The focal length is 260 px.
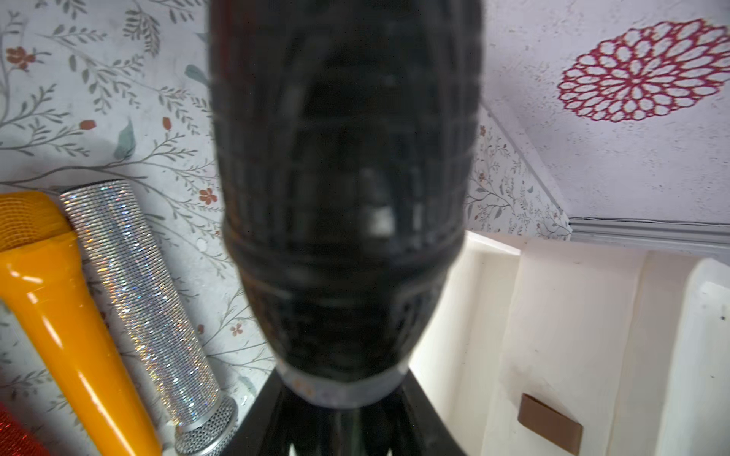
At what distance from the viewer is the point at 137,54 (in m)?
0.199

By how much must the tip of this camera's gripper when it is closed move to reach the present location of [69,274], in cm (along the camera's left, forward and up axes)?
(19.4, 8.3, 1.9)

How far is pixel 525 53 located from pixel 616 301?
0.341 m

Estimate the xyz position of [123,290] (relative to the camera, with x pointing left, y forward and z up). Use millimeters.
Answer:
(170, 195, -47)

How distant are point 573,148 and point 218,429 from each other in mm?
695

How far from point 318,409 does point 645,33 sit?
1.631 ft

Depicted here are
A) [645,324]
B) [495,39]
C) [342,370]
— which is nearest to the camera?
[342,370]

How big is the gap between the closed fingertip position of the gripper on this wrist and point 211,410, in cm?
21.3

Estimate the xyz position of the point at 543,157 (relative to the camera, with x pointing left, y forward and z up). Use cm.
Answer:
(-42.1, 54.5, 13.7)

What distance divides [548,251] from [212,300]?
31.4 centimetres

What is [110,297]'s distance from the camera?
0.646 ft

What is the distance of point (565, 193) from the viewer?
60.3 centimetres

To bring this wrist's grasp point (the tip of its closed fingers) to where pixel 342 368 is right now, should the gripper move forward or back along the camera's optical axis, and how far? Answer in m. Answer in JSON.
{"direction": "back", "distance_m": 0.039}

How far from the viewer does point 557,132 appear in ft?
1.572

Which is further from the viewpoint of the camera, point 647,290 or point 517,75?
point 517,75

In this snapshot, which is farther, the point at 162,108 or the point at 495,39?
the point at 495,39

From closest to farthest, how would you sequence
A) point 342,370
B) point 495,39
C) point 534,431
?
1. point 342,370
2. point 534,431
3. point 495,39

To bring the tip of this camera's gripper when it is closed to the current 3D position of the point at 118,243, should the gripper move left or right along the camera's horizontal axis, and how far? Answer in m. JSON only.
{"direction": "left", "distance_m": 0.171}

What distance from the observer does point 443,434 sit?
5.3 centimetres

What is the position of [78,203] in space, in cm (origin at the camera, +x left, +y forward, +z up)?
(18.6, 17.7, 1.5)

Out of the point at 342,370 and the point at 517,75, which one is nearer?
the point at 342,370

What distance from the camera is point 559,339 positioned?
212 millimetres

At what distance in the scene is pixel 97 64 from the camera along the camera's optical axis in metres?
0.188

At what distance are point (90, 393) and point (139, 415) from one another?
4.4cm

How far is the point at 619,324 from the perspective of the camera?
0.190 m

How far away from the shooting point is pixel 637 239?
0.627m

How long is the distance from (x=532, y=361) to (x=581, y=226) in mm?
637
